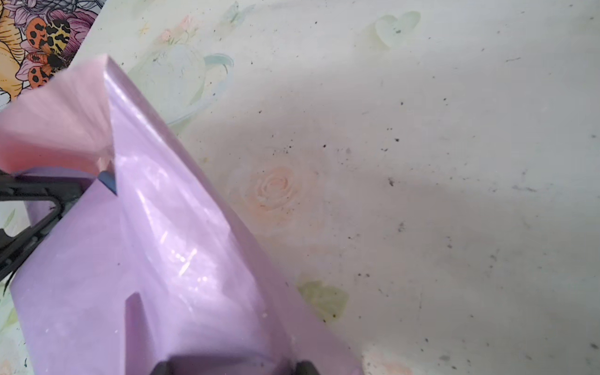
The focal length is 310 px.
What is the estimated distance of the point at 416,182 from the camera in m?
0.23

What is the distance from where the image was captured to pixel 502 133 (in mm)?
223

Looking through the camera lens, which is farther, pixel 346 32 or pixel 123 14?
pixel 123 14

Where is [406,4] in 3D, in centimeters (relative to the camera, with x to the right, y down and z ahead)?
(8.4, -14.3, 29.4)

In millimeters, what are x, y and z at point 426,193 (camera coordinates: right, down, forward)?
(77, 4, 222)

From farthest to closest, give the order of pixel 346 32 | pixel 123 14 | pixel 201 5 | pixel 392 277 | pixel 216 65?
pixel 123 14 → pixel 201 5 → pixel 216 65 → pixel 346 32 → pixel 392 277

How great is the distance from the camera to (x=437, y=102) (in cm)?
24.6

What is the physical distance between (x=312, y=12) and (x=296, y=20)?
0.69 inches

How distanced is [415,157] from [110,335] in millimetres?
208

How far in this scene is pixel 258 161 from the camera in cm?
27.9

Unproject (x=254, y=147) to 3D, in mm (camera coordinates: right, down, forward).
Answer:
(-44, -34, 288)

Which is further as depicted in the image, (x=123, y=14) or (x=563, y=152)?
(x=123, y=14)

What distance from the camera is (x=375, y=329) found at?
7.78 inches

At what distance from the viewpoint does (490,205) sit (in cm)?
20.8

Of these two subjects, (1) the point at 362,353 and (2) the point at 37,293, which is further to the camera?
(1) the point at 362,353

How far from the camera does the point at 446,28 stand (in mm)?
269

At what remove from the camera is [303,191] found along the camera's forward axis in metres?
0.25

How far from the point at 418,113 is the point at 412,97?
0.046 feet

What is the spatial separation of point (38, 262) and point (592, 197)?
28.8cm

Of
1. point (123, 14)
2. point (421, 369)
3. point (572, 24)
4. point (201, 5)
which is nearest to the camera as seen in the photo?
point (421, 369)

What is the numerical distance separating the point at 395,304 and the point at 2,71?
0.72m

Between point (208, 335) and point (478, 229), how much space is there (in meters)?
0.17

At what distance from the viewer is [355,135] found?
0.26 metres
